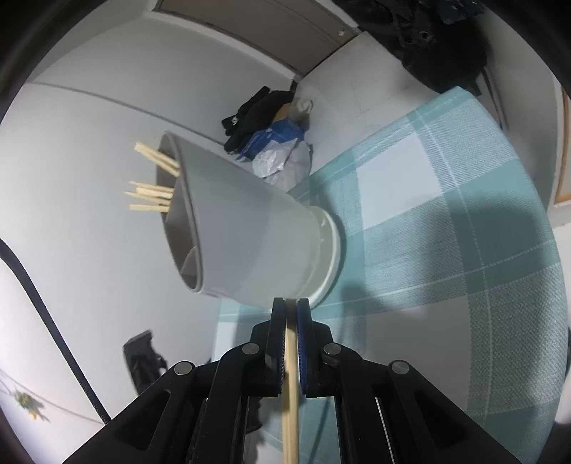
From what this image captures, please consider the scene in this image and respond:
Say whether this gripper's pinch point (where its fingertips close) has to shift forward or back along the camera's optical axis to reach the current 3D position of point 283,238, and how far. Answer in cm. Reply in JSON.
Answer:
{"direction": "forward", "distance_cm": 2.8}

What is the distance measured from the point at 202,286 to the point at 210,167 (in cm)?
8.2

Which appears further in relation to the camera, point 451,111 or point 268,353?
point 451,111

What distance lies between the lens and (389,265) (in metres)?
0.147

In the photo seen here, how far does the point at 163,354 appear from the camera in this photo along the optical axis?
0.849m

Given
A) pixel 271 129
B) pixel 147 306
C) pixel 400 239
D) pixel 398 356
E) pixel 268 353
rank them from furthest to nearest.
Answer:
pixel 271 129 → pixel 147 306 → pixel 400 239 → pixel 398 356 → pixel 268 353

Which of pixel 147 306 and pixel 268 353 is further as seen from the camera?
pixel 147 306

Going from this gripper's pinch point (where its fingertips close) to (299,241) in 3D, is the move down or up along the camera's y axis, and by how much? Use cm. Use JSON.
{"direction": "up", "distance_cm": 4.1}

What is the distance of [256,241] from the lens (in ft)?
0.473

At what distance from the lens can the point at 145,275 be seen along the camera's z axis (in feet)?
2.866

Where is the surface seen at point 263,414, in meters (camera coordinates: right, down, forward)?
(-0.032, 0.186, 0.191)

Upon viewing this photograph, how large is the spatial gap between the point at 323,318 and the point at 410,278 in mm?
83

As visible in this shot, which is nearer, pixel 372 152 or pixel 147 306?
pixel 372 152

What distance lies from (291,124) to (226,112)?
1.680 feet

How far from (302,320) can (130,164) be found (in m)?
1.262

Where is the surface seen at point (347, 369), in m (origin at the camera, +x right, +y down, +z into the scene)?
(0.019, 0.042, 0.066)

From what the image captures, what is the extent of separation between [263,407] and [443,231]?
0.241 metres

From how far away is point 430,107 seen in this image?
0.142 meters

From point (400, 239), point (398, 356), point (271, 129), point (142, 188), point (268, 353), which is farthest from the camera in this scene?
point (271, 129)

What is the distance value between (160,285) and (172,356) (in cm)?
35.6

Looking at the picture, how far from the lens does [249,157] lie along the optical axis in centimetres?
129.8

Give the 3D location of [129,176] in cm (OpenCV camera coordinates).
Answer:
(-85.3, -37.4, 87.2)

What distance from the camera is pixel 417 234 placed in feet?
0.442

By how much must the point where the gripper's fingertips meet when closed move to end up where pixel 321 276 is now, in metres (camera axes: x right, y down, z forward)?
(0.022, -0.014, 0.047)

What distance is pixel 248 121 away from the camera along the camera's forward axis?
1.072m

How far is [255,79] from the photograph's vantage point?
1608 mm

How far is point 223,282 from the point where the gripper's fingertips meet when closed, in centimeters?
5.2
